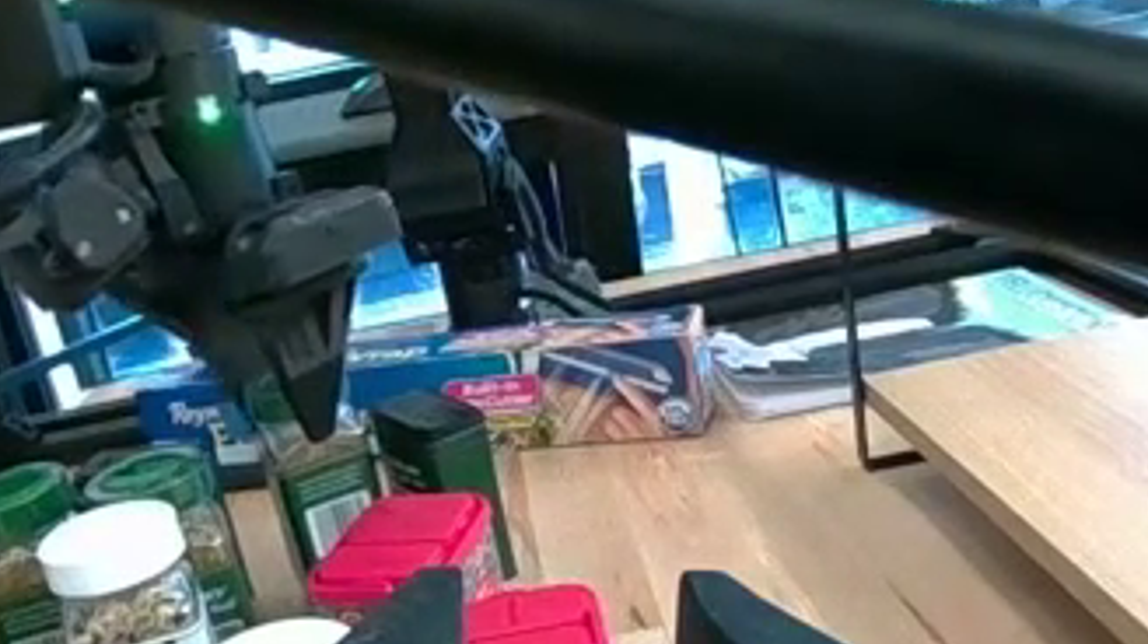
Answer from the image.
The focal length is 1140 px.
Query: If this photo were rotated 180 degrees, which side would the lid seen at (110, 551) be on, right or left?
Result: right
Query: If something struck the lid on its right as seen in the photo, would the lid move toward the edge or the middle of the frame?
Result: the edge
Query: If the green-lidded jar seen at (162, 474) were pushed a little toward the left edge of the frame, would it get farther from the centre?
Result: yes
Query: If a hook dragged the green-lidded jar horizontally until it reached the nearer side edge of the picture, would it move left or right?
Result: left
